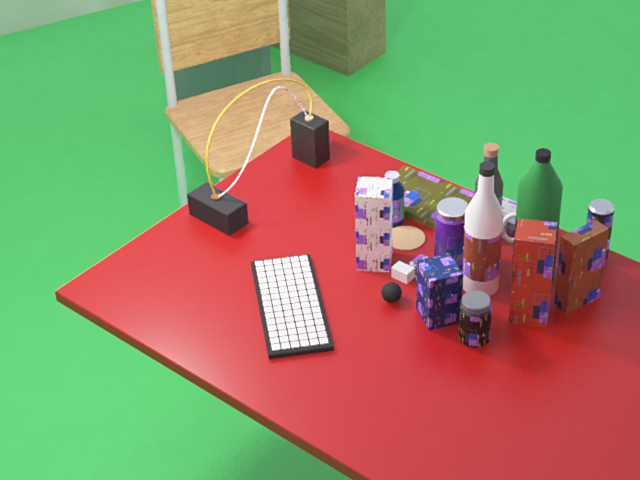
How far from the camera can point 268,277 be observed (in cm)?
269.3

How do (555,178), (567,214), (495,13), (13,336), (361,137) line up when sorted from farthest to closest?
1. (495,13)
2. (361,137)
3. (567,214)
4. (13,336)
5. (555,178)

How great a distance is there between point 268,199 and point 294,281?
0.325 meters

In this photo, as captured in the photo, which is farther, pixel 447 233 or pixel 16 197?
pixel 16 197

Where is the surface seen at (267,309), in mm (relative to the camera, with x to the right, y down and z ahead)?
(-107, 141, 2612)

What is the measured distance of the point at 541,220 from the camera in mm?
2552

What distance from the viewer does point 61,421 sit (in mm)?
3482

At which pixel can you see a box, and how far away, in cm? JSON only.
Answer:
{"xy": [439, 291], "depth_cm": 251.4}

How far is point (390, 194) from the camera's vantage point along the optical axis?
262.4cm

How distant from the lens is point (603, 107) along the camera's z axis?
4648mm

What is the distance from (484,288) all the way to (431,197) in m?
0.339

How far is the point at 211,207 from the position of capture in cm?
282.6

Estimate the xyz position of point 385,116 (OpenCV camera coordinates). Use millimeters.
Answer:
(237, -446, 4647)

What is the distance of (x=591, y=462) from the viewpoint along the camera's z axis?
2.281m

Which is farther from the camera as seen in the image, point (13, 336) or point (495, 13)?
point (495, 13)

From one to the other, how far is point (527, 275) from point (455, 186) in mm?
482

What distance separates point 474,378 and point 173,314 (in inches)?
24.84

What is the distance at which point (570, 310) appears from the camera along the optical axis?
2596 mm
